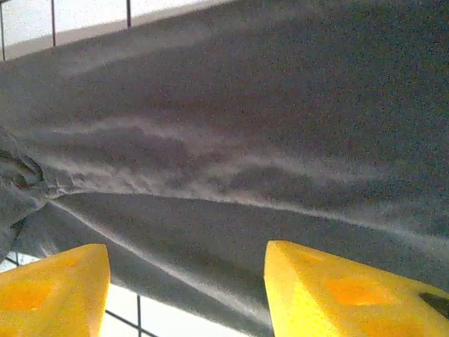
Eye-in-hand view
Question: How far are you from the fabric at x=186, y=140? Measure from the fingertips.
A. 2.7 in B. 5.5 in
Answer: B. 5.5 in

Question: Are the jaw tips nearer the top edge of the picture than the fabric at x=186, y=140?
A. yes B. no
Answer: B. no

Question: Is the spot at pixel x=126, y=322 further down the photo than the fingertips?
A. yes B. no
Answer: A. yes

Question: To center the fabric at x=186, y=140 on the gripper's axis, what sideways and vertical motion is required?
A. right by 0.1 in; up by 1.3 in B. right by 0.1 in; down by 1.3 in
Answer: B. right by 0.1 in; down by 1.3 in

